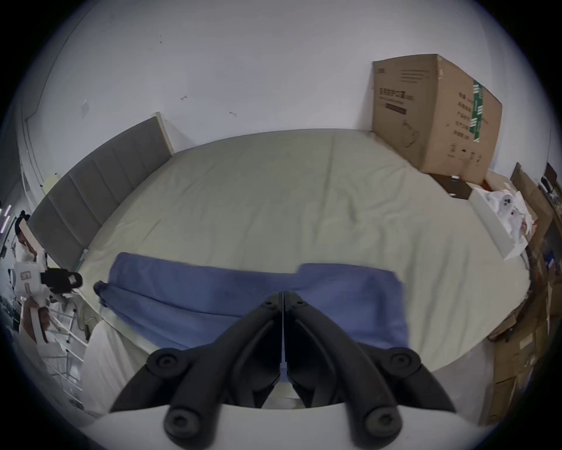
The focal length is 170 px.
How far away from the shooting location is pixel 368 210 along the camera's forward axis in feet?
1.202

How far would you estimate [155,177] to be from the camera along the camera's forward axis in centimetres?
76.0

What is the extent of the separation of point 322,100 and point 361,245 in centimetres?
97.0

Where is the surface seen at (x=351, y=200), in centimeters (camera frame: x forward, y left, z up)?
(39.7, -18.1, 6.3)

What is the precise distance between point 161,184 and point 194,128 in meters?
0.597

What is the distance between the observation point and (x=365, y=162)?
21.53 inches

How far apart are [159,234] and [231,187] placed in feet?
0.865

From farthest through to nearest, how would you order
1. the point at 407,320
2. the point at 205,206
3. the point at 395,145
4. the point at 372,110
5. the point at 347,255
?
the point at 372,110, the point at 395,145, the point at 205,206, the point at 347,255, the point at 407,320

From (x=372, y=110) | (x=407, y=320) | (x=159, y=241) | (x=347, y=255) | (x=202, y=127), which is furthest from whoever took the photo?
(x=202, y=127)

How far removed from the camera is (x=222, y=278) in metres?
0.281

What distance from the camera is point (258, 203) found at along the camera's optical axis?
1.412ft

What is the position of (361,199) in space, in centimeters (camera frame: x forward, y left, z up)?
(39.6, -21.0, 6.7)

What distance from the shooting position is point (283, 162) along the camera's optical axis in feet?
1.934

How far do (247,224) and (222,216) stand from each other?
82 millimetres

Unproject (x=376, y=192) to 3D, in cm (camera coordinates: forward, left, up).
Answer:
(41.3, -27.0, 9.4)

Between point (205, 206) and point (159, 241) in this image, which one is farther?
point (205, 206)

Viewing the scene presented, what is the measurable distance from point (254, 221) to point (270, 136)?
70.9 centimetres

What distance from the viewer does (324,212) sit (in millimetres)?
377

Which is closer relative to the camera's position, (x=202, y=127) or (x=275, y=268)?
(x=275, y=268)

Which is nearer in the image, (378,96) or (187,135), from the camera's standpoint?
(378,96)

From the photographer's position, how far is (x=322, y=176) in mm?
491

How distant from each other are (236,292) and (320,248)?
0.567ft

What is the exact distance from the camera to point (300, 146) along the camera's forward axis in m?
0.702
